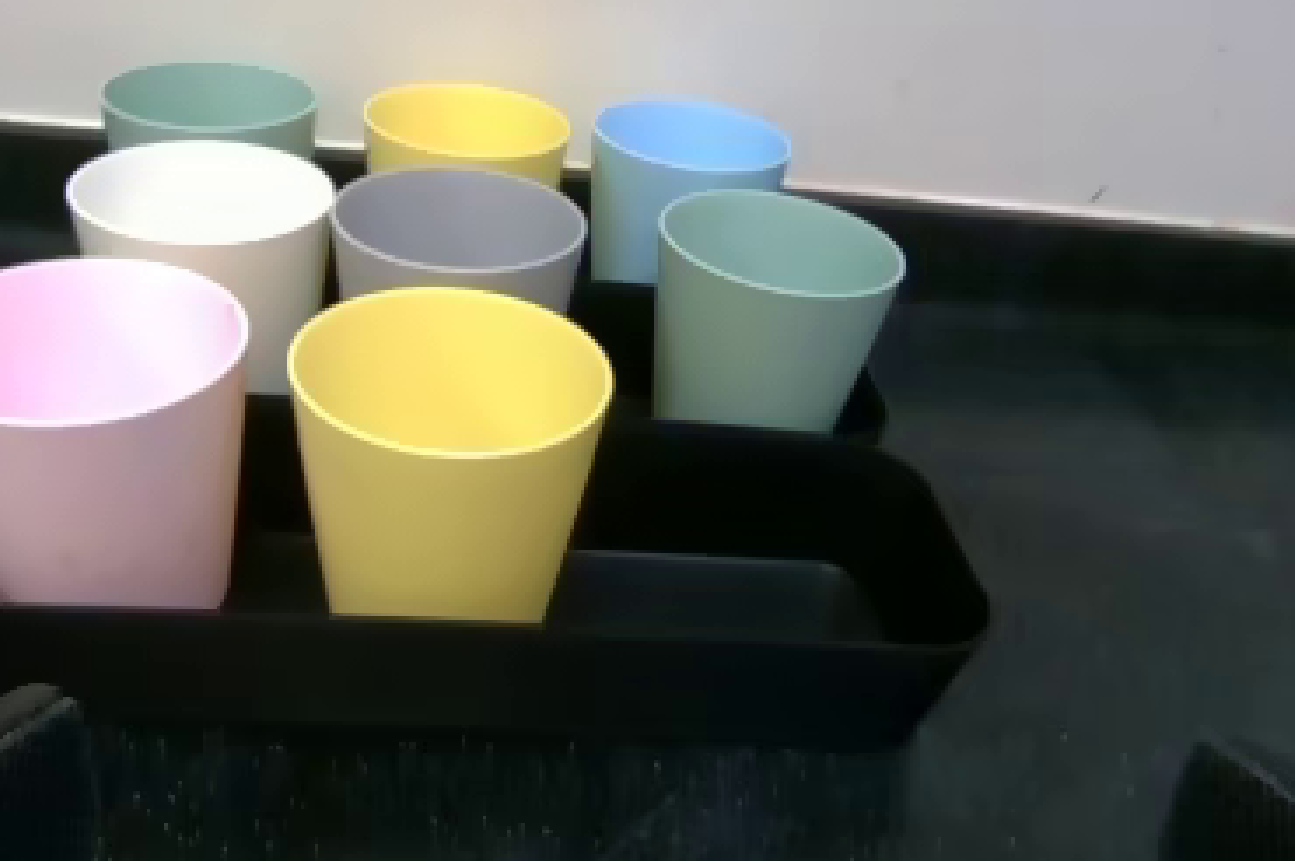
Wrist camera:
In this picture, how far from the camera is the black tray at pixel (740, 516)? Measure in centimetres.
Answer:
34.5 centimetres
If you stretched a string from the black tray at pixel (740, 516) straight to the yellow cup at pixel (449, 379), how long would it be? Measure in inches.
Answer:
4.1 inches
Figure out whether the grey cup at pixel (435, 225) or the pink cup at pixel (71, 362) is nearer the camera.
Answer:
the pink cup
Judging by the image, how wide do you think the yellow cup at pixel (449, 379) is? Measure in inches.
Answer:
2.4 inches
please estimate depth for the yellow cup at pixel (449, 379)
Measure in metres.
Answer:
0.292 metres
